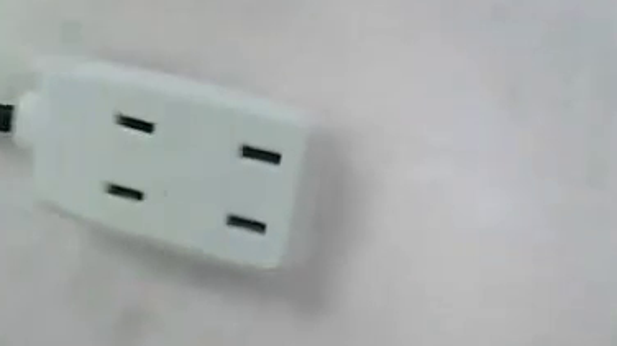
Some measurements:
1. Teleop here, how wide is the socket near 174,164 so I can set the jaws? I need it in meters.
About 0.028 meters
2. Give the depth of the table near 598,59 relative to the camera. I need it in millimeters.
About 118 millimeters
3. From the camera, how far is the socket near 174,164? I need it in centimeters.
About 12.7 centimeters
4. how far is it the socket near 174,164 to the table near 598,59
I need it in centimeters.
About 7.0 centimeters
